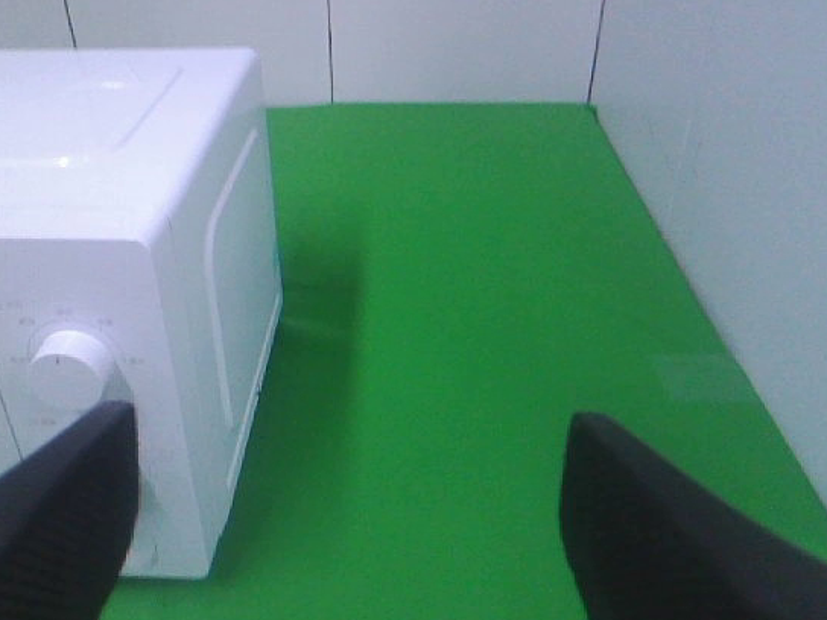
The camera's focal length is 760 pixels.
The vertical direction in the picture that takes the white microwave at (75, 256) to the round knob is down.
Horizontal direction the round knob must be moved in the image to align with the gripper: right.
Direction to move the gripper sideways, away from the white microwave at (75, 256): right.
